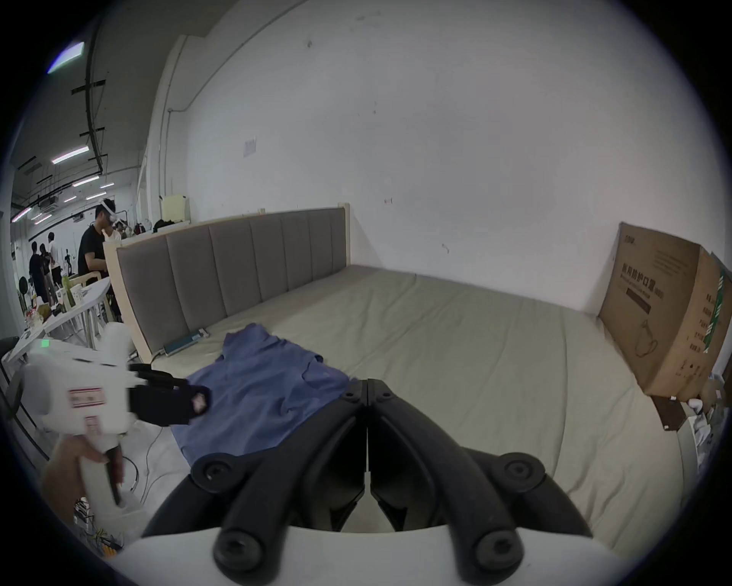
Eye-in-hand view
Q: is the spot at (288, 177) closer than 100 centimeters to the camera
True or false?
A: false
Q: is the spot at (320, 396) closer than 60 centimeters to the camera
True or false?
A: true
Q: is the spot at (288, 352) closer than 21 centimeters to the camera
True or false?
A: false
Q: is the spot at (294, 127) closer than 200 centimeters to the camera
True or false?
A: true
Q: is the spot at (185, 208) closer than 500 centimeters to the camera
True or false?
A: true
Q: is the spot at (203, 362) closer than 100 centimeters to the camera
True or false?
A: true
